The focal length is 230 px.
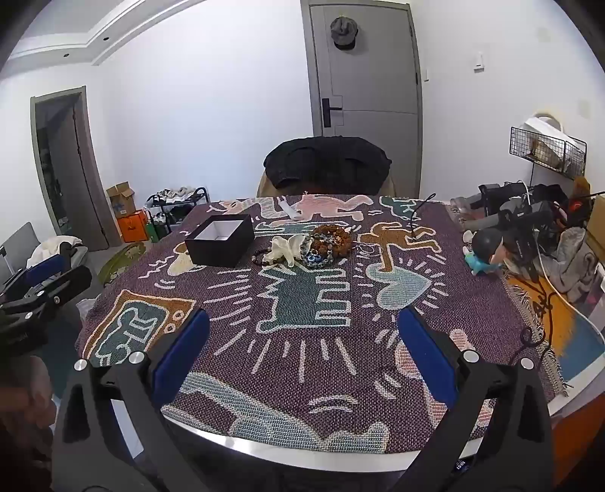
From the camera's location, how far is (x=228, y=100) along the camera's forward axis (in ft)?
5.266

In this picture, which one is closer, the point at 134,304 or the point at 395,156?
the point at 134,304

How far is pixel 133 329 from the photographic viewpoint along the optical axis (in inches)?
11.48

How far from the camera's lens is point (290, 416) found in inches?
7.52

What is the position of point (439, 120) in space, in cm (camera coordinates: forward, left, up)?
(121.9, -93.0, 83.1)

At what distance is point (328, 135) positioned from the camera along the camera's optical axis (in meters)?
1.701

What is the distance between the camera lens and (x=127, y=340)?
0.270 m

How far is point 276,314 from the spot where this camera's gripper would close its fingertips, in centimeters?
21.0

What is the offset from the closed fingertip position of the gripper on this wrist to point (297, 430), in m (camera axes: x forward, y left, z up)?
(0.047, 0.006, -0.150)

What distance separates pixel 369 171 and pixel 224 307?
2.239ft

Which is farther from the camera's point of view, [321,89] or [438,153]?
[321,89]

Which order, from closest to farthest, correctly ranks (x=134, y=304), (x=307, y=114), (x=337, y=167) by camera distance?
(x=134, y=304)
(x=337, y=167)
(x=307, y=114)

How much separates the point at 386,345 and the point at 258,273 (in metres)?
0.252

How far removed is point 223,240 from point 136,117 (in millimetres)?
2365

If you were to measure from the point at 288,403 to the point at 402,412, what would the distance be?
0.402 ft

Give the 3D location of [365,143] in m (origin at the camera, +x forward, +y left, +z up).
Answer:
(0.842, -0.246, 0.394)

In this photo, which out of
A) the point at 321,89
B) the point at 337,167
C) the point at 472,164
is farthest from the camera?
the point at 321,89

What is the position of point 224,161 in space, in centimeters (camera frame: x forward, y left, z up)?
(189.3, 69.8, 72.2)

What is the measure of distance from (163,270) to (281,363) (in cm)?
34.7

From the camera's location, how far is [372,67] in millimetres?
1359

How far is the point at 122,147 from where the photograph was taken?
182.5 centimetres

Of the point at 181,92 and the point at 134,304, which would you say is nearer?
the point at 134,304

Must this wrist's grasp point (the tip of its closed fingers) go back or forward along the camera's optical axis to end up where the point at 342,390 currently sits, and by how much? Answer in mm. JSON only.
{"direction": "forward", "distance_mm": 85}

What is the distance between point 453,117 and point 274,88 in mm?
1322

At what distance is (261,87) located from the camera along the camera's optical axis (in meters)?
1.539

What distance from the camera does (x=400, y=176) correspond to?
71.34 inches

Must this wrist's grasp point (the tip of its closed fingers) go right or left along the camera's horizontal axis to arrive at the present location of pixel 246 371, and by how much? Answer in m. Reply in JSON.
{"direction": "left", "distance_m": 0.069}
